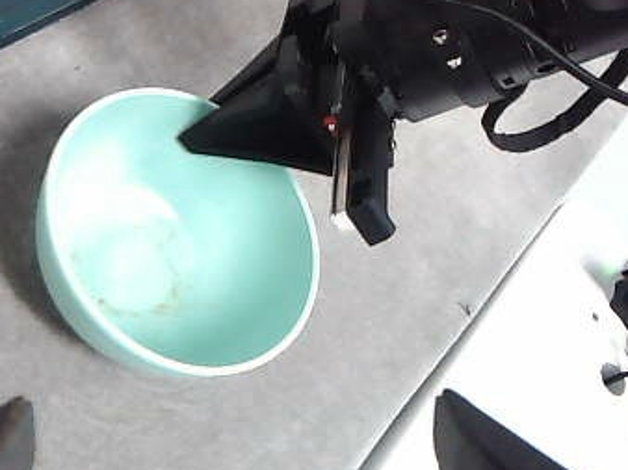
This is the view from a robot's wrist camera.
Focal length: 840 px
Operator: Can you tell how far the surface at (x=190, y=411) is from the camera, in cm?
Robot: 35.5 cm
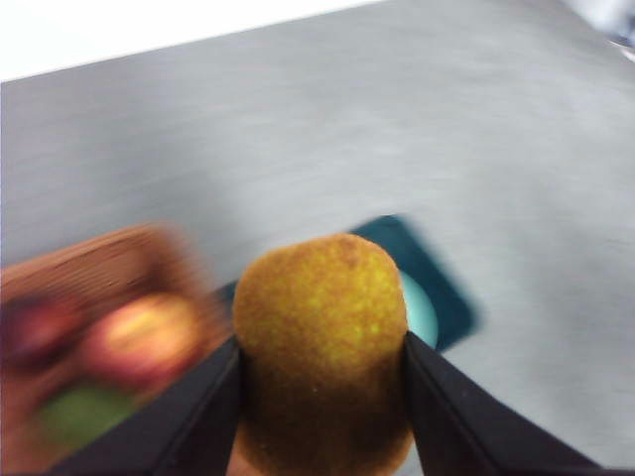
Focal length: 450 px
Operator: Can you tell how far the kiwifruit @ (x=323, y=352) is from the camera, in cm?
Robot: 9.9 cm
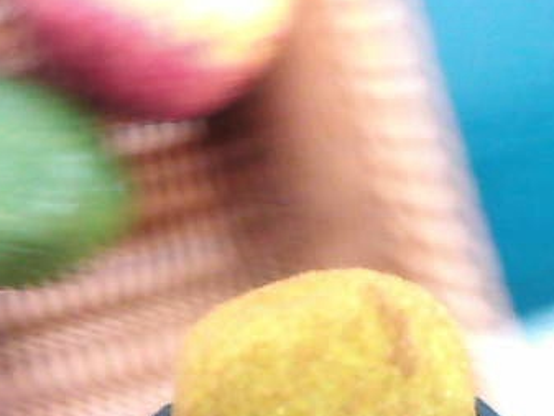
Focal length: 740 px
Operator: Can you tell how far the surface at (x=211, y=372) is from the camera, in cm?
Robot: 10.4 cm
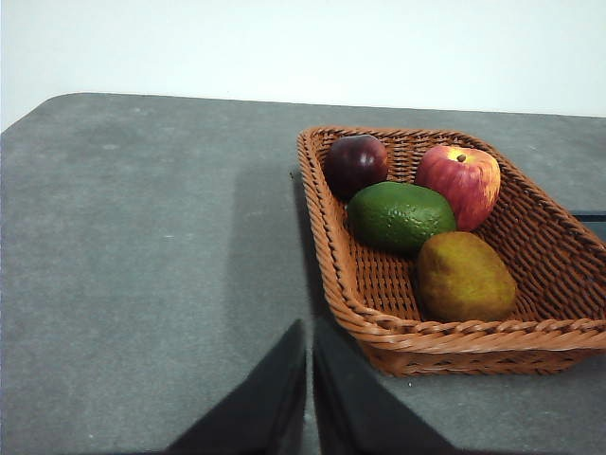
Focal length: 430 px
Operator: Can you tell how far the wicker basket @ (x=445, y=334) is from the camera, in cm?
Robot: 22.3 cm
